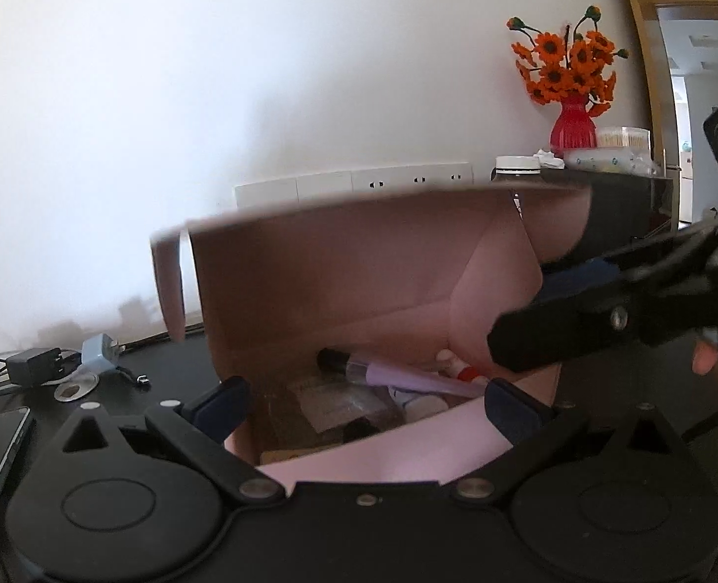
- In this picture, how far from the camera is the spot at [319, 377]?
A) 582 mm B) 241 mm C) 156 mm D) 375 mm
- B
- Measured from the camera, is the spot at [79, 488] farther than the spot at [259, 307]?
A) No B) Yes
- A
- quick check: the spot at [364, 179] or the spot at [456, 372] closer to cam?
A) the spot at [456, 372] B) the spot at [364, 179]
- A
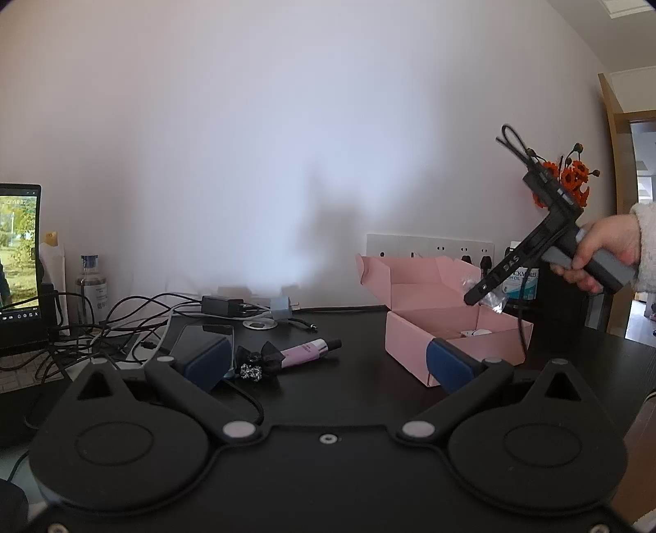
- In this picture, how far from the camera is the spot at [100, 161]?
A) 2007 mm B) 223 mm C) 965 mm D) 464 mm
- D
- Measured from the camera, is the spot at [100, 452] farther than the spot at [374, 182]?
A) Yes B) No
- B
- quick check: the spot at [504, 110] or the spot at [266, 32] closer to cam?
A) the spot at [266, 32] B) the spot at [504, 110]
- A
